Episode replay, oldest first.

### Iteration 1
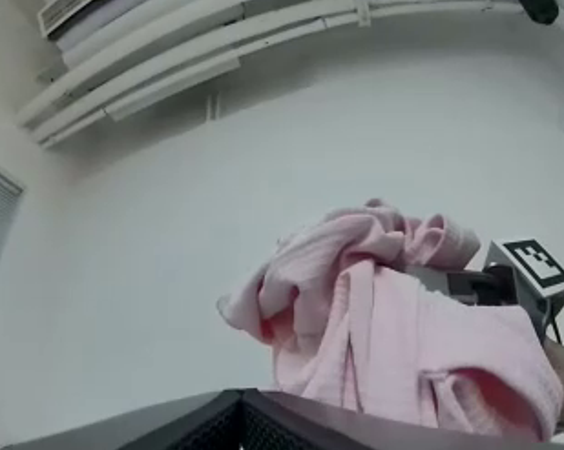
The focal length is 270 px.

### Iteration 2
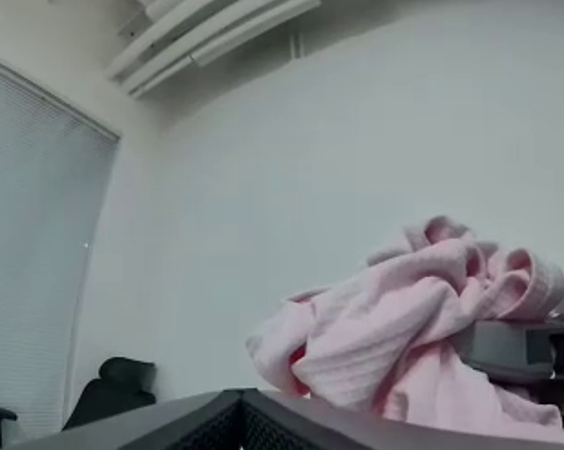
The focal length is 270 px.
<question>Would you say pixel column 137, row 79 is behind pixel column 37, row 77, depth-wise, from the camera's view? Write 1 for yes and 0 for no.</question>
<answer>1</answer>
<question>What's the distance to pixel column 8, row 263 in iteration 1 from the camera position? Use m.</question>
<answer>1.020</answer>
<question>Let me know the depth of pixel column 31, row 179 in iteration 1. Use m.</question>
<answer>1.279</answer>
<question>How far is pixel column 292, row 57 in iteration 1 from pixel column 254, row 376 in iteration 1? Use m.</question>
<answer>1.694</answer>
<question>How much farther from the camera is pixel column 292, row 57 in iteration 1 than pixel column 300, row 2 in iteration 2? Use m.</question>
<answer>0.325</answer>
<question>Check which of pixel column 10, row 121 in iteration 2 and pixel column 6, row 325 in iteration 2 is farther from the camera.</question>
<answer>pixel column 10, row 121 in iteration 2</answer>
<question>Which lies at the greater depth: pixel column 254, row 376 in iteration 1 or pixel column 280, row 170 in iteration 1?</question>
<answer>pixel column 280, row 170 in iteration 1</answer>
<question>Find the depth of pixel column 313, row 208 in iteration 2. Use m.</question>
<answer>1.073</answer>
